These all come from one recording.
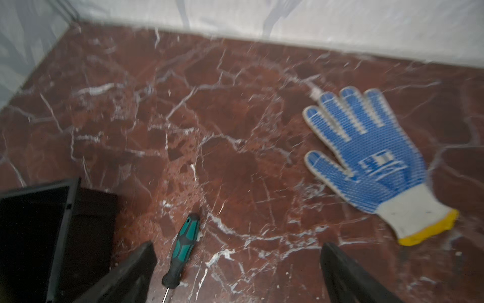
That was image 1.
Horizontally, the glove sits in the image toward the right.
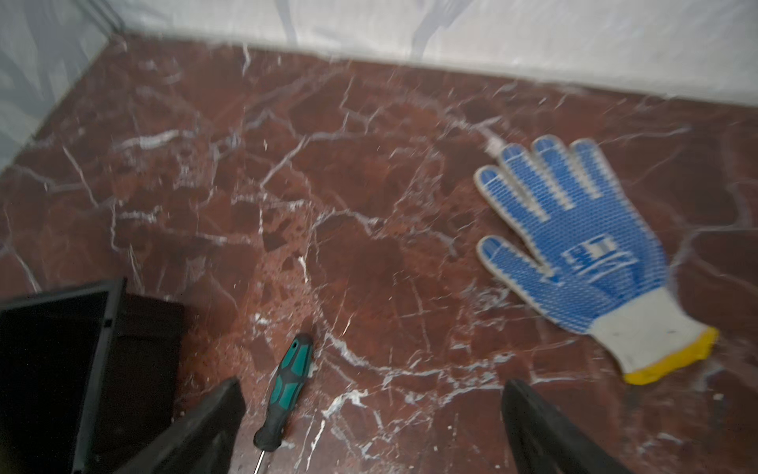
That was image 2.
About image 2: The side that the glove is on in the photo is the right.
